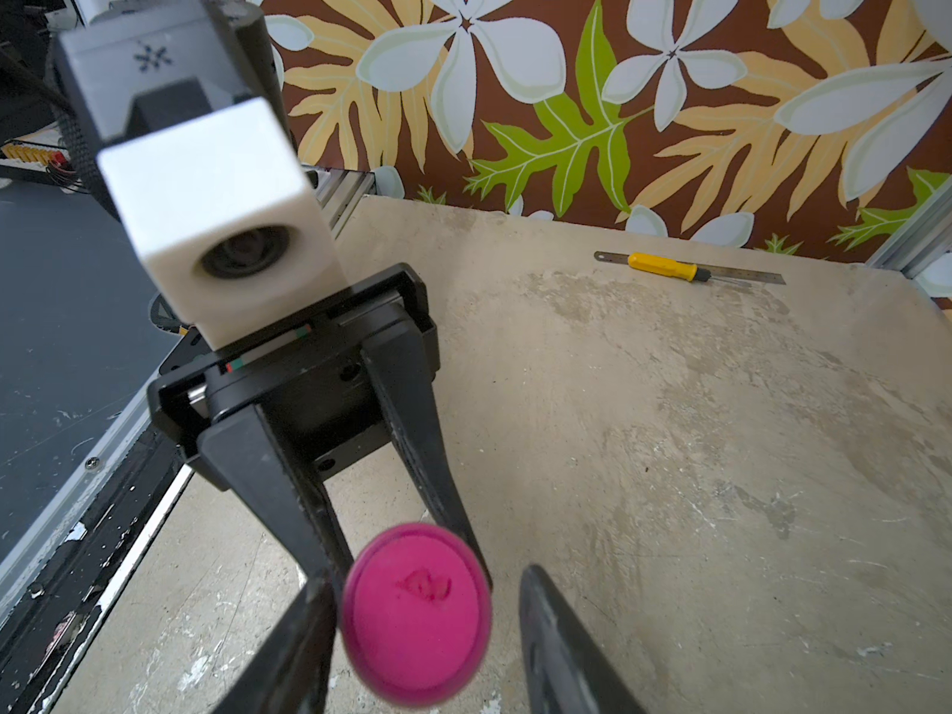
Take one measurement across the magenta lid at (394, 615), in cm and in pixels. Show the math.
Actual size: about 3.3 cm
Edge pixels: (341, 615), (491, 615)
Size in pixels = 491 - 341 = 150 px
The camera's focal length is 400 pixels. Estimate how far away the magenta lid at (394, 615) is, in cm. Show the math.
Distance = focal length * actual size / size in pixels = 400 * 3.3 / 150 = 8.8 cm
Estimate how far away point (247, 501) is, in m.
0.12
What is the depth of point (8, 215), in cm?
54.4
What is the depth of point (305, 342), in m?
0.14
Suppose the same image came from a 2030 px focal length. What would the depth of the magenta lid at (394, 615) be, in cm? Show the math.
Distance = focal length * actual size / size in pixels = 2030 * 3.3 / 150 = 44.7 cm
